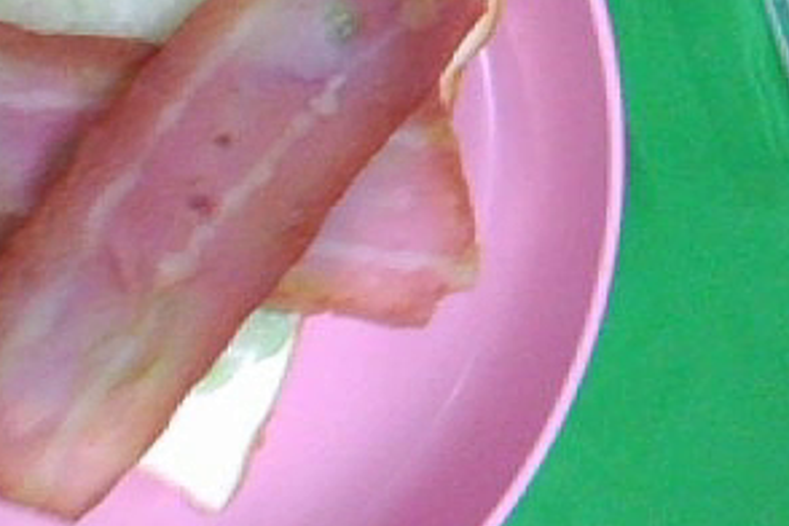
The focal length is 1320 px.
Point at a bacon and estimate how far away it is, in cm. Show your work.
Position in the image: (55, 363)
Endpoints: (96, 122), (282, 275)
Size in pixels = √((282 − 96)² + (275 − 122)²) = 241 px
Physical size ≈ 4.4 cm
Distance = focal length × physical size ÷ size in pixels = 1320 × 4.4 ÷ 241 = 24.1 cm
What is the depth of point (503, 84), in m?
0.278
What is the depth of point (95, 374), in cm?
22.4
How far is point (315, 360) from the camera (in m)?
0.269
